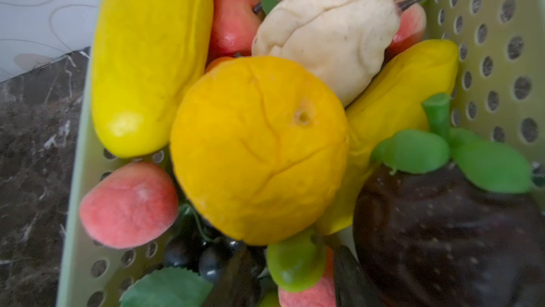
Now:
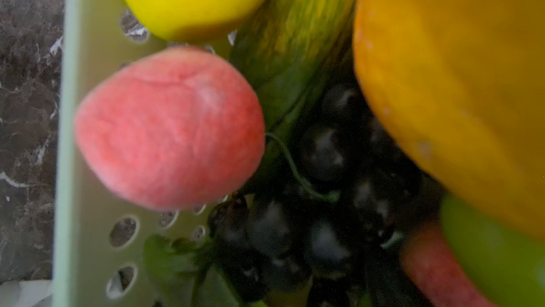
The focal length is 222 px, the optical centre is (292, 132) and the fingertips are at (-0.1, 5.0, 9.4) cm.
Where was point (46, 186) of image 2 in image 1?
[29, 259]
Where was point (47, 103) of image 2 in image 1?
[37, 187]
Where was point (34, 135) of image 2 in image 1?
[22, 216]
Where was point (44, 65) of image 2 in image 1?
[38, 157]
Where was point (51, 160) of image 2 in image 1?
[36, 236]
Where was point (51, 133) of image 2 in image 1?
[39, 212]
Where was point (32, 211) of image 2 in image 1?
[13, 284]
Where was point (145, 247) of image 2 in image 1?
[111, 278]
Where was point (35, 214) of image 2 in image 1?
[15, 287]
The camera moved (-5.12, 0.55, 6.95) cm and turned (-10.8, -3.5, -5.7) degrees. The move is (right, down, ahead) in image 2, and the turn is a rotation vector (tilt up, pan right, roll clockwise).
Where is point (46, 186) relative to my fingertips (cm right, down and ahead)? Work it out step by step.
Same point in image 1: (29, 259)
Lens distortion: small
With the camera's turn undone = (29, 259) rotated by (10.8, 3.5, 5.7) degrees = (68, 181)
Parallax in x = 68 - 46 = 22 px
Pixels from centre = 68 - 292 = -224 px
Depth = (focal length × move right - pixels from centre × move ahead) / parallax = (222 × (-5.12) - (-224) × 6.95) / 22 = (-1136.64 - (-1556.8)) / 22 = 420.16 / 22 = 19.1 cm
Right of the camera ≈ -21.4 cm
Down from the camera ≈ 4.4 cm
Offset = (right, down, depth) - fingertips = (-21.4, 4.4, 19.1) - (-0.1, 5.0, 9.4) = (-21.3, -0.6, 9.7) cm
Between the fingers? no
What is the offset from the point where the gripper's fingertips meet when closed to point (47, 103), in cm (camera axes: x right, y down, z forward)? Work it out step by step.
Same point in image 1: (37, 187)
Lens distortion: small
With the camera's turn undone = (37, 187) rotated by (10.8, 3.5, 5.7) degrees = (68, 119)
Parallax in x = 68 - 47 = 21 px
Pixels from centre = 68 - 292 = -224 px
Depth = (focal length × move right - pixels from centre × move ahead) / parallax = (222 × (-5.12) - (-224) × 6.95) / 21 = (-1136.64 - (-1556.8)) / 21 = 420.16 / 21 = 20.0 cm
Right of the camera ≈ -22.2 cm
Down from the camera ≈ -2.5 cm
Offset = (right, down, depth) - fingertips = (-22.2, -2.5, 20.0) - (-0.1, 5.0, 9.4) = (-22.1, -7.5, 10.6) cm
Between the fingers? no
